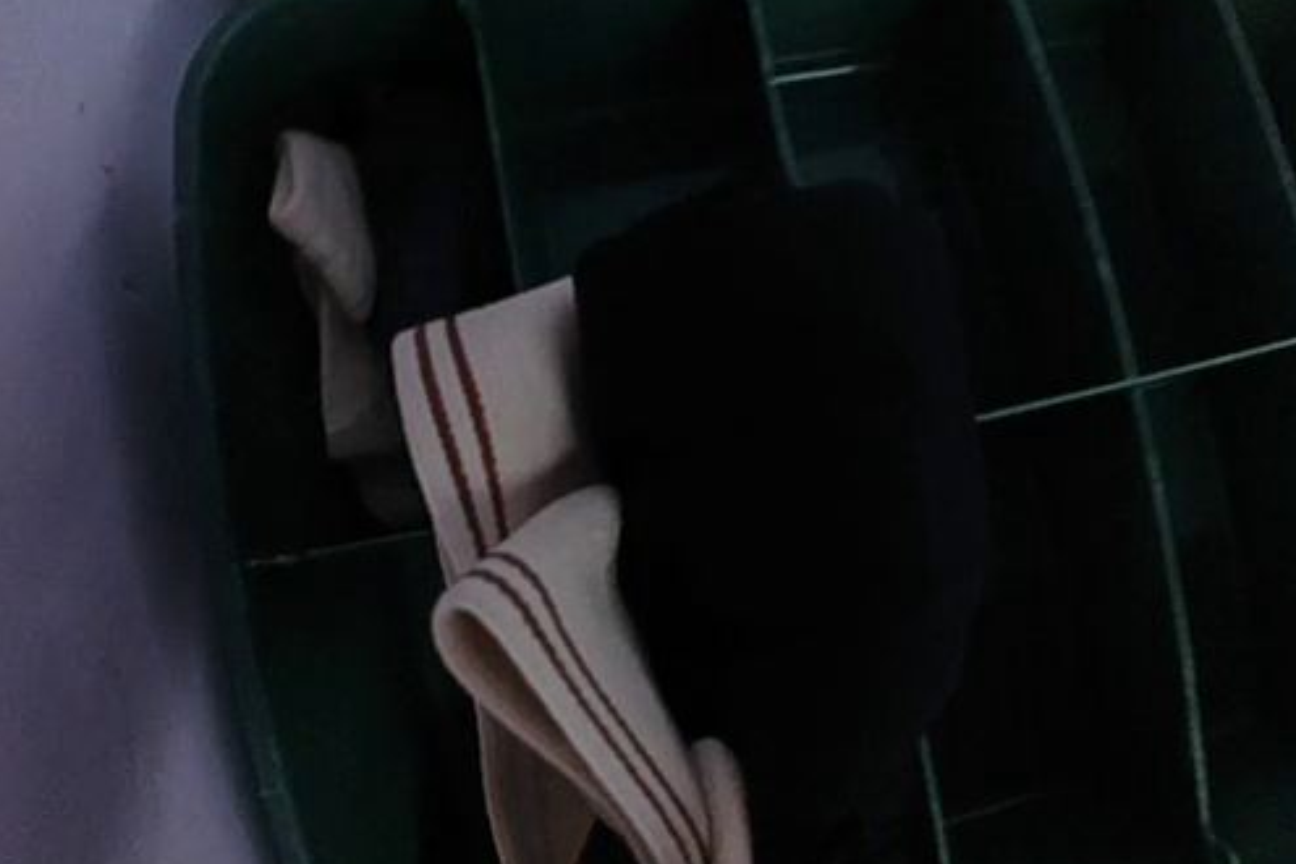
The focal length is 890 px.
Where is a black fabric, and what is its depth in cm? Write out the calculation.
Location: (776, 396)
Edges: (618, 571), (986, 520)
Apparent size = sqrt((986 - 618)^2 + (571 - 520)^2) = 372 px
Real size ≈ 3.8 cm
Distance from the camera = focal length * real size / apparent size = 890 * 3.8 / 372 = 9.1 cm
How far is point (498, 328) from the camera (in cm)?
10.0
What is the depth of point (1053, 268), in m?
0.194
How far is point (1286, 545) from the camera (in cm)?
20.7
